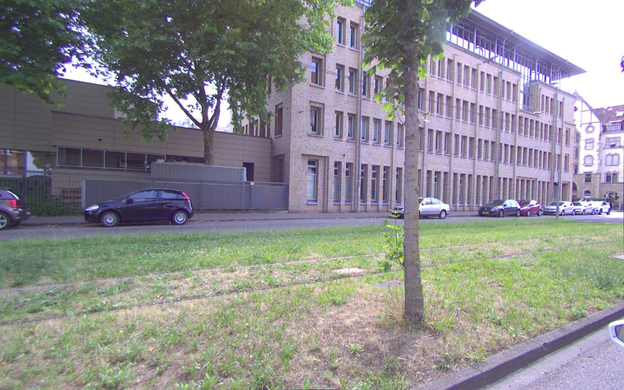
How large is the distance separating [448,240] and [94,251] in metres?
9.25

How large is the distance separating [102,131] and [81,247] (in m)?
14.3

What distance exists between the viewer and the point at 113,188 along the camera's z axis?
16218mm

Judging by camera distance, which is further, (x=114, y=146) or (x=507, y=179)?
(x=507, y=179)

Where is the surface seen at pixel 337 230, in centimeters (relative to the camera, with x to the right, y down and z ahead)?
(84, 115, 1152)

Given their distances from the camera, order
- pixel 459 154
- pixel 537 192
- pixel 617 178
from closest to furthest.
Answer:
1. pixel 459 154
2. pixel 537 192
3. pixel 617 178

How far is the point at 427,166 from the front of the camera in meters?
28.6

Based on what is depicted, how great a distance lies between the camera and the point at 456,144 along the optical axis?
30674mm

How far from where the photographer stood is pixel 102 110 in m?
22.1

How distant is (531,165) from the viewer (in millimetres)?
38171

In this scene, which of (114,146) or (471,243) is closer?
(471,243)

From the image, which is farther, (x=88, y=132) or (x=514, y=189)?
(x=514, y=189)

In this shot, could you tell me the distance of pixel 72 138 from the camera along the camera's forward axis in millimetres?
17700

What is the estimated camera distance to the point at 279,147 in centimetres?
2226

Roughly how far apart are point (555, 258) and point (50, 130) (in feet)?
73.2

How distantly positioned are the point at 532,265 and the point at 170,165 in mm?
16898

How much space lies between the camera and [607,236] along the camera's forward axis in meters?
12.0

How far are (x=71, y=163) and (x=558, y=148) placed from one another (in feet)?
169

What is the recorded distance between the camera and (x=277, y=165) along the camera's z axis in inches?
919

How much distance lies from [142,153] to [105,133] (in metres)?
4.95

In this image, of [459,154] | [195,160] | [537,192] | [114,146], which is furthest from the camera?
[537,192]

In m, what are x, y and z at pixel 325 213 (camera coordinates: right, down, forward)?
(0.73, 0.98, 20.65)

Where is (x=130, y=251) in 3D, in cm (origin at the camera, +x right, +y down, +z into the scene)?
(-399, 113, 696)
